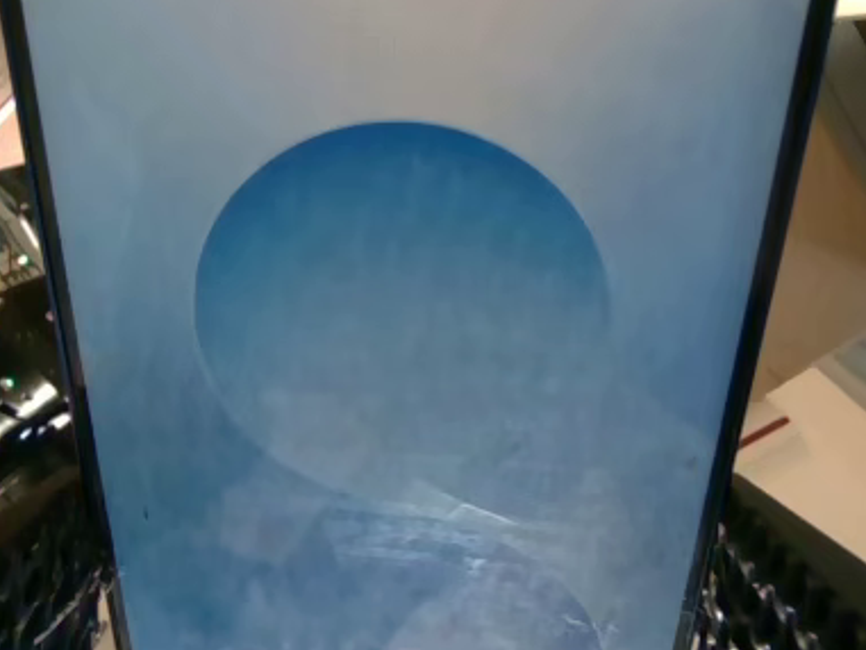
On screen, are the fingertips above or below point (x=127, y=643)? above
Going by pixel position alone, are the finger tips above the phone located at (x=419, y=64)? no
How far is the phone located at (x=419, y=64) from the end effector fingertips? 2.2 in
